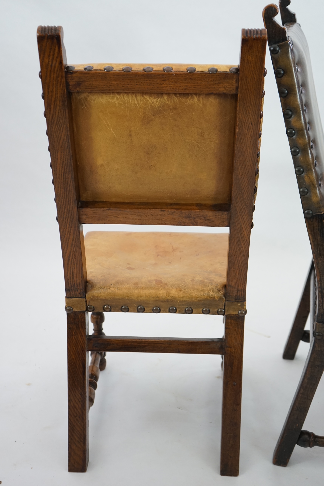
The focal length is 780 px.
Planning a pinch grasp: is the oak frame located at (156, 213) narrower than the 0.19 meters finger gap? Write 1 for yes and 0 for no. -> 0
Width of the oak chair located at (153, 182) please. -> 0.43 meters
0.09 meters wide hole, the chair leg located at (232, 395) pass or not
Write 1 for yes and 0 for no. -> 1
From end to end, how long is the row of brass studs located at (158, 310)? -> 0.43 meters
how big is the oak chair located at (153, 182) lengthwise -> 0.91 meters
